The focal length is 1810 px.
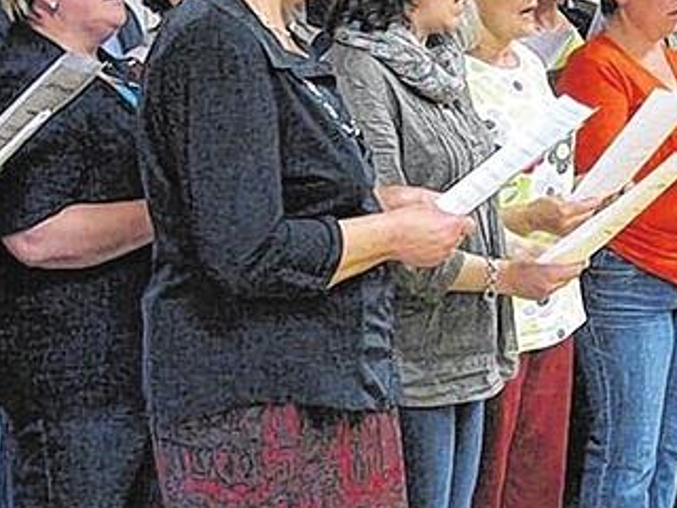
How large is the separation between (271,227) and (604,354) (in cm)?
145

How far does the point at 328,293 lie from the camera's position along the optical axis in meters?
2.11

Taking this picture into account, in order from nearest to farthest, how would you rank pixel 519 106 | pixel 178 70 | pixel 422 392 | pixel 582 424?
pixel 178 70
pixel 422 392
pixel 519 106
pixel 582 424

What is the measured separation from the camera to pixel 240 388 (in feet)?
6.88

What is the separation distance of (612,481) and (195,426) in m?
1.40

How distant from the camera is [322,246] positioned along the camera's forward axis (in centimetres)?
203

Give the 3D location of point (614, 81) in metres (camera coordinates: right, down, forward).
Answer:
(0.51, -0.32, 3.33)

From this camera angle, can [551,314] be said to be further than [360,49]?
Yes

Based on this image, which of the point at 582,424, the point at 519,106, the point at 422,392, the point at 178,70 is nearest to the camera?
the point at 178,70

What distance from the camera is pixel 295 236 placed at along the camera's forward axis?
6.62 ft

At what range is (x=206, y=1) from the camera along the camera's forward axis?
2.08 meters

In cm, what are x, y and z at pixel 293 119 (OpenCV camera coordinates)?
(-5, -15, 207)

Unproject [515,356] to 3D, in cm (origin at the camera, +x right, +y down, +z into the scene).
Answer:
(27, 16, 274)

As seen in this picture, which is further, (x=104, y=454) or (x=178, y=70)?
(x=104, y=454)

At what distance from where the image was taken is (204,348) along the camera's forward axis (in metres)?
2.10

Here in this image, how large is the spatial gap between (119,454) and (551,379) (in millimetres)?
779

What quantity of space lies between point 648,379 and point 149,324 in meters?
1.40

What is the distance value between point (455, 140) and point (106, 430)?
66 centimetres

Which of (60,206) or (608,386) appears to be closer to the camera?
(60,206)

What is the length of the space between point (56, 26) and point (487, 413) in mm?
876

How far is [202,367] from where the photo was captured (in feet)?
6.90

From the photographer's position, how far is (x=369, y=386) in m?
2.13

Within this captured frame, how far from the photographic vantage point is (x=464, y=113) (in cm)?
268
